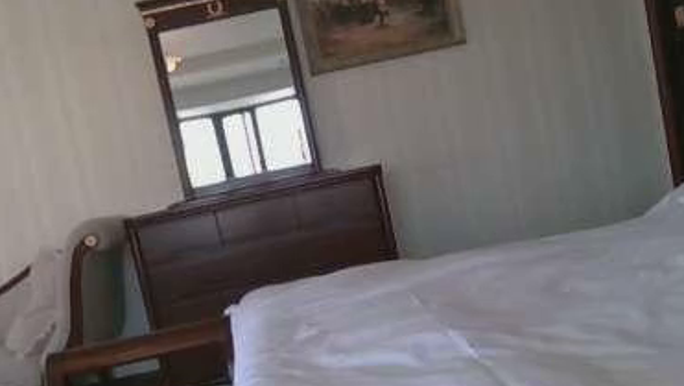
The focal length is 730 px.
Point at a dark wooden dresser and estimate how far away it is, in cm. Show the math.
Position in the image: (205, 252)
Endpoints: (139, 273), (387, 215)
Apparent size = √((387 - 139)² + (273 - 215)²) = 255 px
True size ≈ 112.1 cm
Distance = focal length × true size / apparent size = 730 × 112.1 / 255 = 320.9 cm
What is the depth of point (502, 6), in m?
3.69
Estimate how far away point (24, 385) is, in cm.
301.5
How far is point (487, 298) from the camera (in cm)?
111.9
